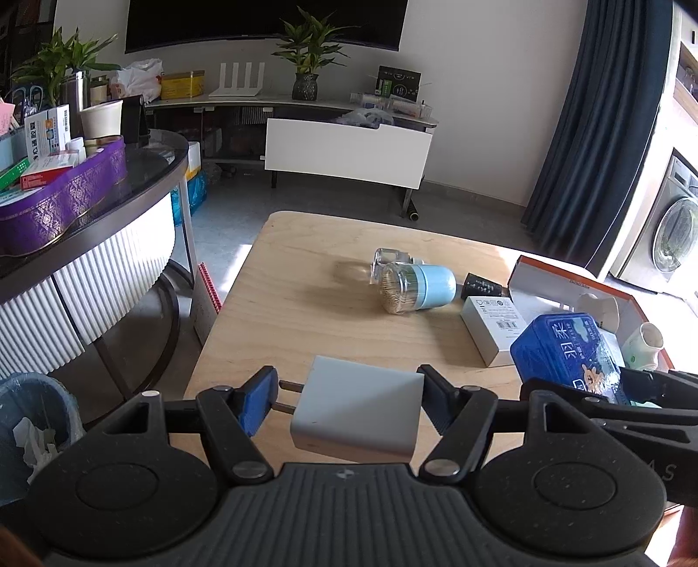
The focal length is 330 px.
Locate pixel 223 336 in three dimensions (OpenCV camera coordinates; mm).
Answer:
(-111, 33, 275)

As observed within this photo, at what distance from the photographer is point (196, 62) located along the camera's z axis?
115.2 cm

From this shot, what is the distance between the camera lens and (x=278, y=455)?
7.96 inches

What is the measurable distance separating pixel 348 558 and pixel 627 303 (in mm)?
535

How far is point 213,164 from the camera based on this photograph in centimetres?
137.5

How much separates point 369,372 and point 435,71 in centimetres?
159.2

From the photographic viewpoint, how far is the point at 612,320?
29.9 centimetres

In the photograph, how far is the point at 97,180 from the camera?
30.0cm

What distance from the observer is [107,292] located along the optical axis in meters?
0.404

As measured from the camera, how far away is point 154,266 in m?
0.518

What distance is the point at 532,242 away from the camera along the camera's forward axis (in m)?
1.440

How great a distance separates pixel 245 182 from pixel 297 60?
2.093ft

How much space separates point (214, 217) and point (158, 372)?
2.459 ft

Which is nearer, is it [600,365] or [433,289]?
[600,365]

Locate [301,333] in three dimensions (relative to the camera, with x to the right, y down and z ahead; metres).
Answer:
(-0.042, 0.031, 0.291)

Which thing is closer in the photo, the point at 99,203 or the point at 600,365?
the point at 600,365

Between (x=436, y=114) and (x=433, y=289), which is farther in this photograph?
(x=436, y=114)

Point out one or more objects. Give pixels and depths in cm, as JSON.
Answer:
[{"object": "white square plastic charger", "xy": [360, 412], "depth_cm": 12.2}, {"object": "light wooden table", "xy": [297, 314], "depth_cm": 30.9}]
